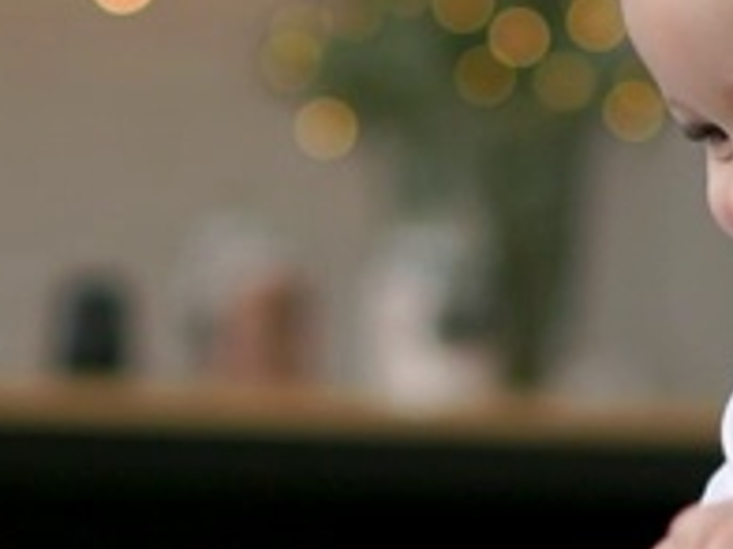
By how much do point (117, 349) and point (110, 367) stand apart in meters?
0.03

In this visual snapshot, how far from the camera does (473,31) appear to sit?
463 centimetres

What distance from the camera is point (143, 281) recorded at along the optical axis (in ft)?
17.6

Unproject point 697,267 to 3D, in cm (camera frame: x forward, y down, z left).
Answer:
(555, -1, -54)

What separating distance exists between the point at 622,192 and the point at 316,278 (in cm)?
52

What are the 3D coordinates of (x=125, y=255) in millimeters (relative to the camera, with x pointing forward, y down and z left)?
(5360, -29, 375)

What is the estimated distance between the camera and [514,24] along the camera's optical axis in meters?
4.64

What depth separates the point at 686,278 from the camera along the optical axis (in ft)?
18.2

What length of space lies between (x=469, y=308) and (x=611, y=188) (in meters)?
1.15

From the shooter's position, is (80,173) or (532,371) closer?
(532,371)

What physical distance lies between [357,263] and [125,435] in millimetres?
1264

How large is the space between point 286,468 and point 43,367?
1.13 m

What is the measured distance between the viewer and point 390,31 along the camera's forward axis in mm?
4660

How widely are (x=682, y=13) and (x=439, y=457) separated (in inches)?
133

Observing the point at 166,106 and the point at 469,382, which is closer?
the point at 469,382

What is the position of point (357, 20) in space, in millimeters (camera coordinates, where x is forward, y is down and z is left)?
(4751, -351, 13)

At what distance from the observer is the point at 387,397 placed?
446cm

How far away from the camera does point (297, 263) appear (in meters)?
5.41

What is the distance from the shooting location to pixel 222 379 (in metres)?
4.74

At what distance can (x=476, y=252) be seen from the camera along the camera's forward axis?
4503mm
